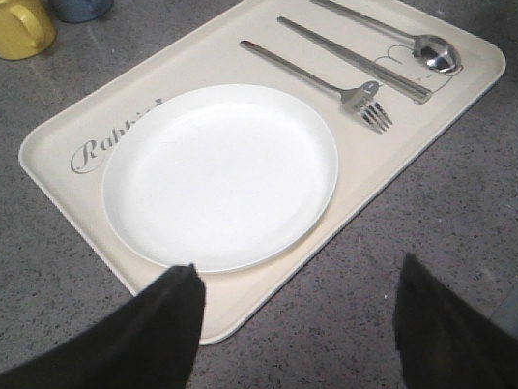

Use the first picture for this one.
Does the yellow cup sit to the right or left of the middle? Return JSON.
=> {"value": "left"}
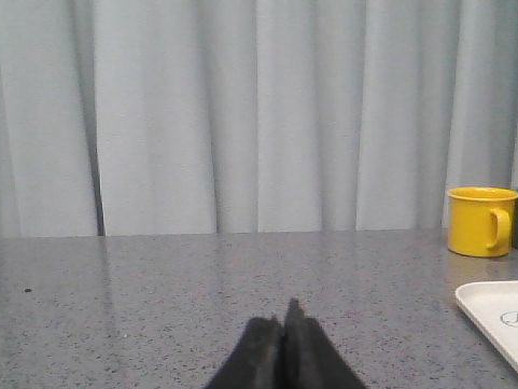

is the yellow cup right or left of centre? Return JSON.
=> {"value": "right"}
